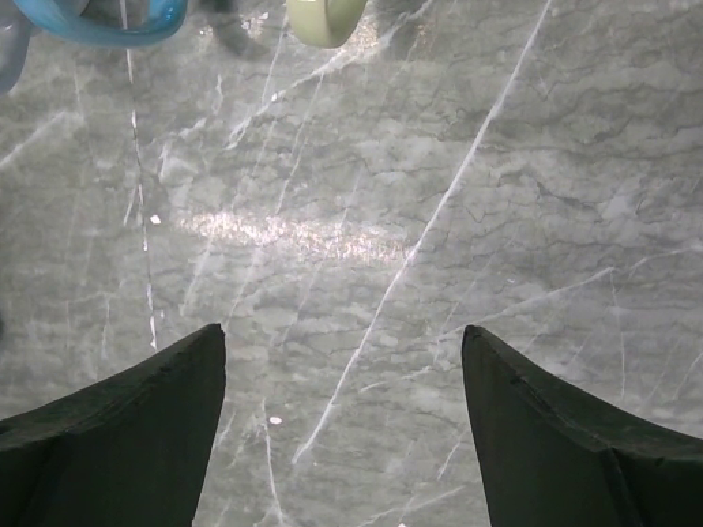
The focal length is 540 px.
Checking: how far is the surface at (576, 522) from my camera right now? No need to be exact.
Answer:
3 in
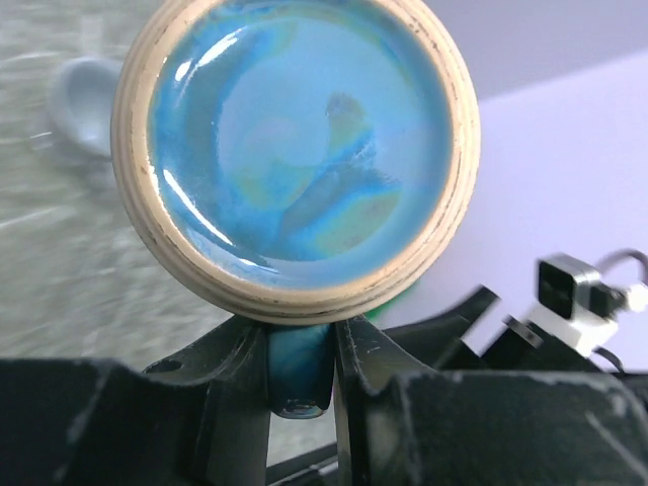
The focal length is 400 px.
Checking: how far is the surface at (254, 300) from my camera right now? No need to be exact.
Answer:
3 in
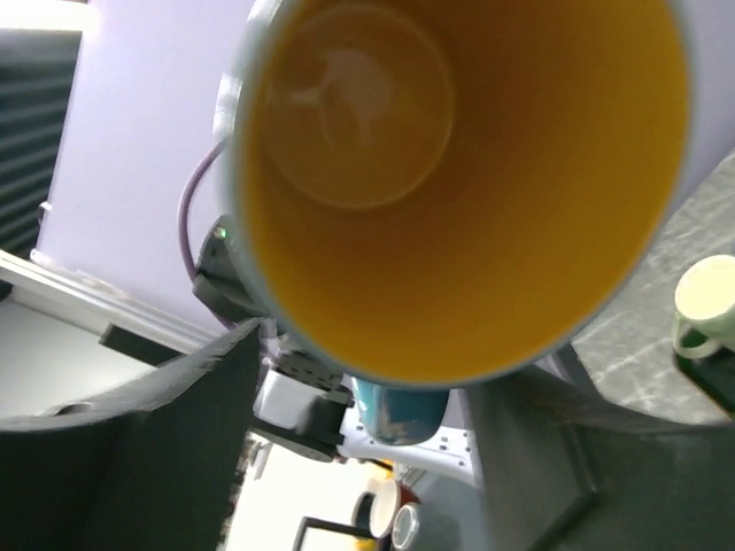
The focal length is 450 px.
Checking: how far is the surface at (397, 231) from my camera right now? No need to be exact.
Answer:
6 in
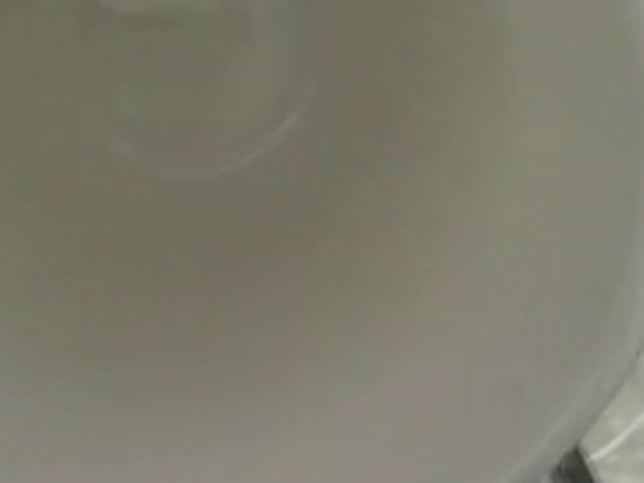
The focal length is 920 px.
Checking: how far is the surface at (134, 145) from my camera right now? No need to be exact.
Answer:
4 in
